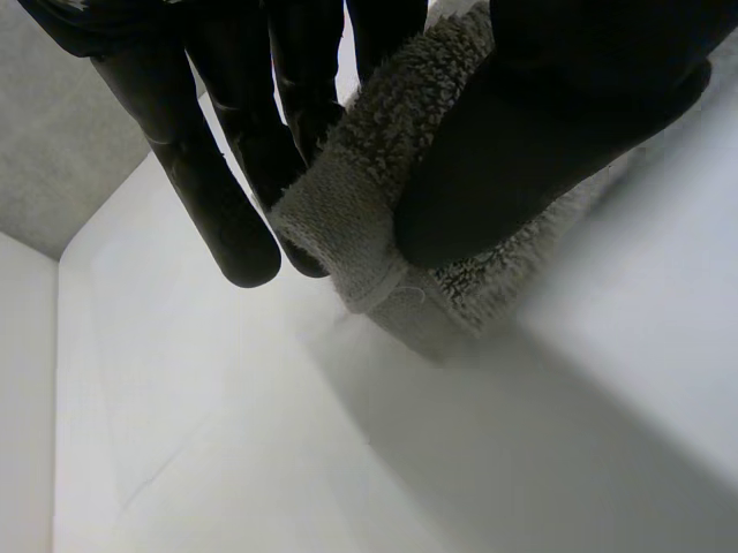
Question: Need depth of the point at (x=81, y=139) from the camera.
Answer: The distance from the camera to the point at (x=81, y=139) is 63.1 centimetres.

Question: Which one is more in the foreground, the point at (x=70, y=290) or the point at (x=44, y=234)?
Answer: The nearer to the camera, of the point at (x=70, y=290) and the point at (x=44, y=234), is the point at (x=70, y=290).

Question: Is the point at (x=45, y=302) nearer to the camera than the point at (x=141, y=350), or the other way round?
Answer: Checking the point at (x=141, y=350) against the point at (x=45, y=302), the one with less depth is the point at (x=141, y=350).

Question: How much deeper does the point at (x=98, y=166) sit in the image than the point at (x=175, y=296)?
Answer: The point at (x=98, y=166) is farther from the camera than the point at (x=175, y=296) by 27.0 centimetres.

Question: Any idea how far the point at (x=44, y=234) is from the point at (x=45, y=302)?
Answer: The actual distance between the point at (x=44, y=234) and the point at (x=45, y=302) is close to 16.9 centimetres.

